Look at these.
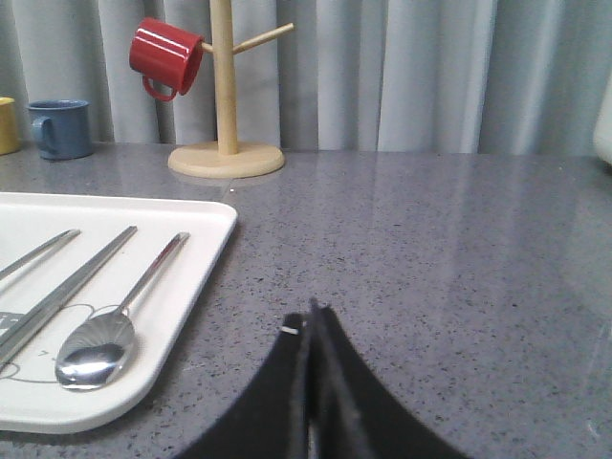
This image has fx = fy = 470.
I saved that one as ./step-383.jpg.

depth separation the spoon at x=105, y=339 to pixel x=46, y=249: 12 cm
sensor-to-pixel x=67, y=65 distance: 69 cm
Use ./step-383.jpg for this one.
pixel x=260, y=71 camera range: 66 cm
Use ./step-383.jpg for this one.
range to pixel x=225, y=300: 31 cm
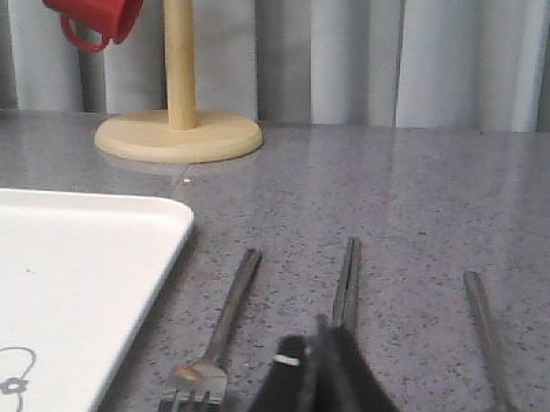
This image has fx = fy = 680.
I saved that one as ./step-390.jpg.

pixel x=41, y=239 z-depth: 41 cm
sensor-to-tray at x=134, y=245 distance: 41 cm
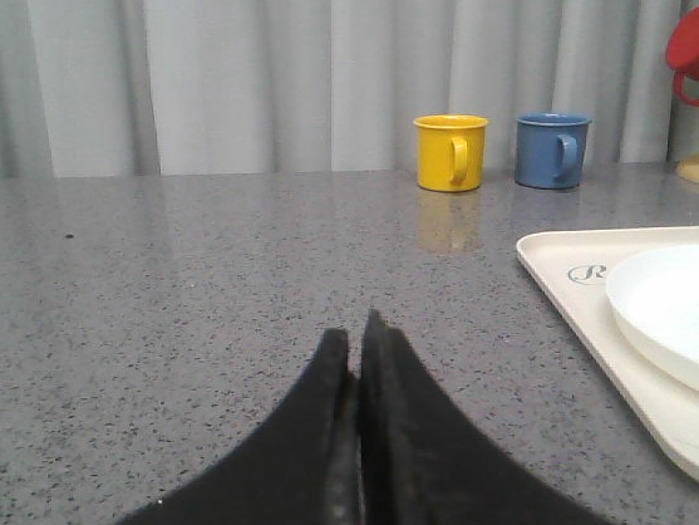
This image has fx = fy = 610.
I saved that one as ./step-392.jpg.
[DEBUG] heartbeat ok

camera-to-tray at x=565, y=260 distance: 43 cm
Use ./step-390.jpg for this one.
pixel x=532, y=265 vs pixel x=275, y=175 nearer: pixel x=532, y=265
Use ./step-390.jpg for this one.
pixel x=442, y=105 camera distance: 68 cm
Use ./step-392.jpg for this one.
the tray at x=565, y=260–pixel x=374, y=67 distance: 35 cm
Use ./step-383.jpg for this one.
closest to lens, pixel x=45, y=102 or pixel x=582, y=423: pixel x=582, y=423
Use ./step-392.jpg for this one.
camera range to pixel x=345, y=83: 68 cm
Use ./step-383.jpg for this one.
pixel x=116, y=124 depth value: 71 cm
